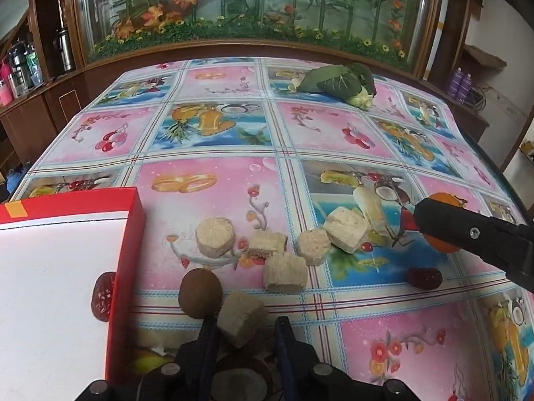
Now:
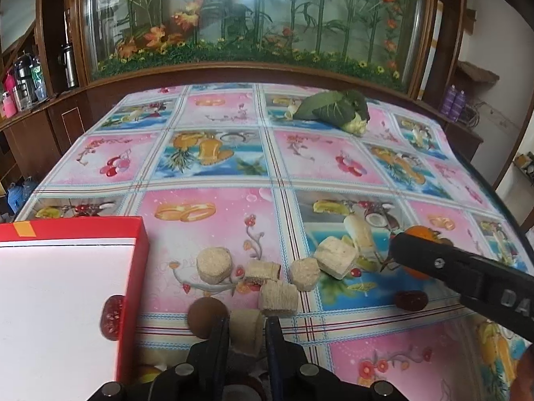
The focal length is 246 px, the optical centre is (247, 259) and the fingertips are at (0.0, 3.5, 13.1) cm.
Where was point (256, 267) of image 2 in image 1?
[260, 238]
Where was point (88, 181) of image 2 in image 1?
[83, 157]
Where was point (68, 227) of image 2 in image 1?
[61, 203]
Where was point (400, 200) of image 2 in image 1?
[409, 175]
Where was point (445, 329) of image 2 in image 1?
[459, 310]
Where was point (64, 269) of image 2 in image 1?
[57, 248]
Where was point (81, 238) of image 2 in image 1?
[73, 214]
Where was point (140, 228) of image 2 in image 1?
[134, 200]
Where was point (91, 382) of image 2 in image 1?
[83, 366]
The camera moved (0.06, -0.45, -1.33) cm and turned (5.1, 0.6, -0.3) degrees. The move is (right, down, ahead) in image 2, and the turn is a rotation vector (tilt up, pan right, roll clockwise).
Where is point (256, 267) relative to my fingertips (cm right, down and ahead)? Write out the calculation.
In image 1: (260, 238)
Lens distortion: small
With the camera's turn undone = (260, 238) rotated by (-5.1, -0.6, 0.3) degrees = (257, 260)
Disparity in y = 260 - 267 = -7 px, too small to triangulate
Depth ≈ 15.5 cm
Right of the camera = (x - centre x) * depth / focal length = (256 - 247) * 15.5 / 246 = 0.6 cm
Down from the camera = (y - centre y) * depth / focal length = (267 - 259) * 15.5 / 246 = 0.5 cm
From the fingertips = (right, down, depth) - fingertips = (0.6, 0.5, 15.5) - (0.0, 3.5, 13.1) = (0.6, -3.0, 2.4) cm
Is that point where the fingertips would close? no
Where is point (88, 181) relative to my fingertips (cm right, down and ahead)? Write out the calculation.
In image 1: (83, 157)
Lens distortion: too large to triangulate
Depth ≈ 23.4 cm
Right of the camera ≈ -18.6 cm
Down from the camera ≈ -9.2 cm
From the fingertips = (right, down, depth) - fingertips = (-18.6, -9.2, 23.4) - (0.0, 3.5, 13.1) = (-18.6, -12.7, 10.3) cm
Is that point where the fingertips would close? no
